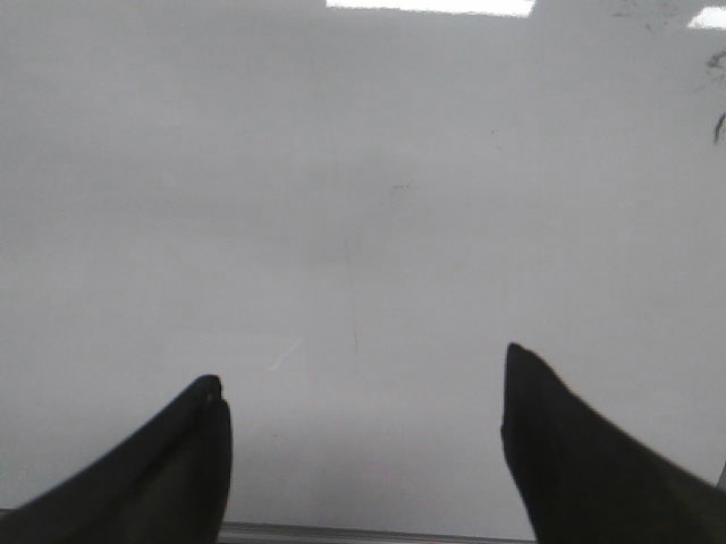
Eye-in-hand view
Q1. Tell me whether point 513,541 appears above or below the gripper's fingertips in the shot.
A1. Point 513,541 appears below the gripper's fingertips in the shot.

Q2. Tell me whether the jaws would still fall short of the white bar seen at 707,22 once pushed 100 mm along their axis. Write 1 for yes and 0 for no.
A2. 1

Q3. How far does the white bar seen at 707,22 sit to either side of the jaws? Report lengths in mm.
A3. About 156 mm to the right, I think.

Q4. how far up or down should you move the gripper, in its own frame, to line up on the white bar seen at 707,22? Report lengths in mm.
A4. Moving 82 mm up aligns it.

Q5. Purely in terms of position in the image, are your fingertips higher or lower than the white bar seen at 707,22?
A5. In the image, the fingertips appear lower than the white bar seen at 707,22.

